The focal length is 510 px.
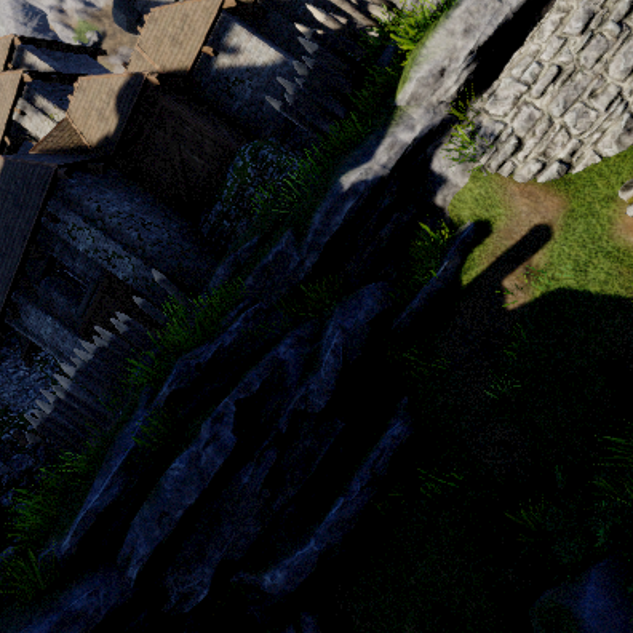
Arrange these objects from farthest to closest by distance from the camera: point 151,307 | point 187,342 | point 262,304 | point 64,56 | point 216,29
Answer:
point 64,56
point 216,29
point 151,307
point 262,304
point 187,342

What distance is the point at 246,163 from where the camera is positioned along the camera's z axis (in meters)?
15.9

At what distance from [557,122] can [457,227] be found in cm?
249

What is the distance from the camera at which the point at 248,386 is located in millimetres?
8151

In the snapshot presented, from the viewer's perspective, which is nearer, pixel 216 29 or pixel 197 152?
pixel 197 152

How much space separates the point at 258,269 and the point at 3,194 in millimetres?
11292

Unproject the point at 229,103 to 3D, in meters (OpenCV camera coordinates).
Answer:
(-3.33, -8.03, 18.90)

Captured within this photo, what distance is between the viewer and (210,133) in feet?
53.5

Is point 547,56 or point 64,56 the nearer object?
point 547,56

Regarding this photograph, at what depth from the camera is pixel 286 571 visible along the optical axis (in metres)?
7.79

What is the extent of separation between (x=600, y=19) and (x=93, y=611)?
40.7 feet

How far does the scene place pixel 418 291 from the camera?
10.4 meters

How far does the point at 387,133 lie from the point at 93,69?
2289cm

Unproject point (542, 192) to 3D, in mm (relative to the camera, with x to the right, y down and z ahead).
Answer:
(4184, -2330, 9964)

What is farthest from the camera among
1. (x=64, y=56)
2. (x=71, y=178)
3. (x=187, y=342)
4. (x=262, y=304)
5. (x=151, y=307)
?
(x=64, y=56)

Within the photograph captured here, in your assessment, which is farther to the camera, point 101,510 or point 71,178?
point 71,178

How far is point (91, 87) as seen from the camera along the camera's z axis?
1756cm

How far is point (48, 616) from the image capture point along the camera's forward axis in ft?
22.6

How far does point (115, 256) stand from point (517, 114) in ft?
37.4

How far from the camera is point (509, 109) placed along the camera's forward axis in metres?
9.82

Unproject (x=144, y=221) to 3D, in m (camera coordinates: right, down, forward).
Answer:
(-5.51, -3.03, 15.80)

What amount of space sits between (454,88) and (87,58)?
984 inches

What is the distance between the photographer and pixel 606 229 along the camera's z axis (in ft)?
30.1
